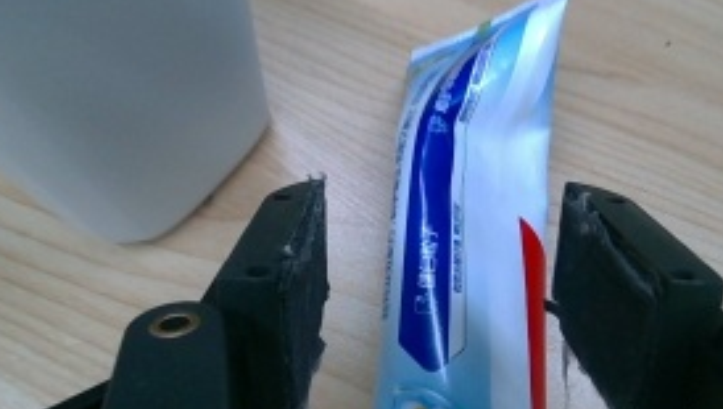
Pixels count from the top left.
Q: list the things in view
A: Blue and white tube, pale grey-white object, black gripper jaws
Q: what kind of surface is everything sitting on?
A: Light wood-grain surface
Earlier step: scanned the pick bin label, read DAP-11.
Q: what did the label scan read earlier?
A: DAP-11
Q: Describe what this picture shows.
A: Two black gripper jaws sit either side of a crumpled blue and white toothpaste-style tube on a wood-grain surface, with a plain pale grey or white object at the upper left.
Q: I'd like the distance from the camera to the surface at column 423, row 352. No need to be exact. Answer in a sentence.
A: From where the picture was taken, the surface at column 423, row 352 is about 12 cm away.
